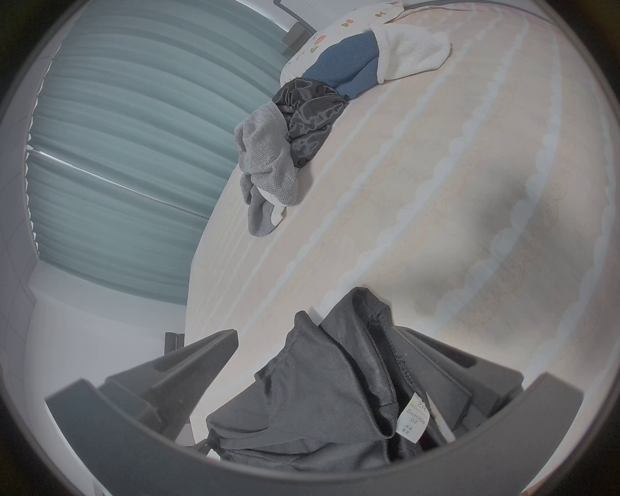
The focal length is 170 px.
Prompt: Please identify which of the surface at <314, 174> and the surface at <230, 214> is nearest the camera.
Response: the surface at <314, 174>

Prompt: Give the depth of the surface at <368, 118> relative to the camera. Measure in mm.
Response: 205mm

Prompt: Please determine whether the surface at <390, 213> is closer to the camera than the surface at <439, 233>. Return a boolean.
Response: false

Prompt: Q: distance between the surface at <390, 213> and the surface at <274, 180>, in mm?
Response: 164mm

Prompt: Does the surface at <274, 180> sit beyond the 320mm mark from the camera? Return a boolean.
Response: false

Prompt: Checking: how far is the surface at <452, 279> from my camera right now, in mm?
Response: 98mm

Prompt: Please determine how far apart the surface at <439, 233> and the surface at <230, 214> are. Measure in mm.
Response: 705mm

